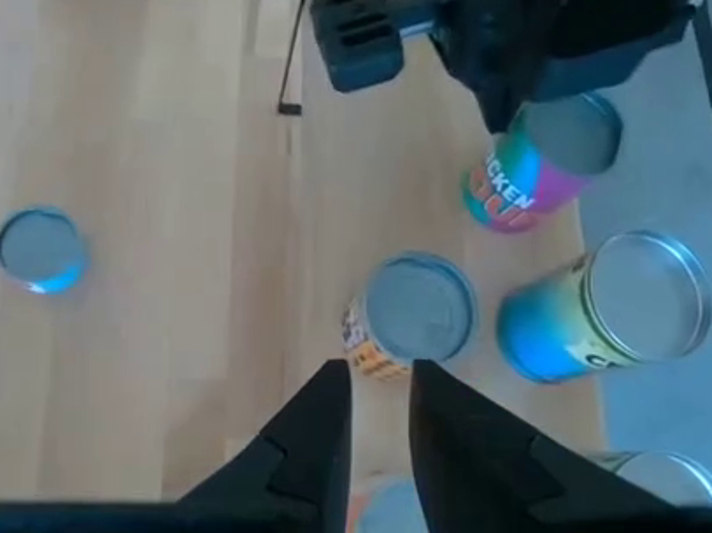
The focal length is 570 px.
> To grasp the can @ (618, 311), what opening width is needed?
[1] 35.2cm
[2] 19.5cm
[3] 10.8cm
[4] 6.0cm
4
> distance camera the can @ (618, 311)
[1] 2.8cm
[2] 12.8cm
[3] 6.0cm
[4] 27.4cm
4
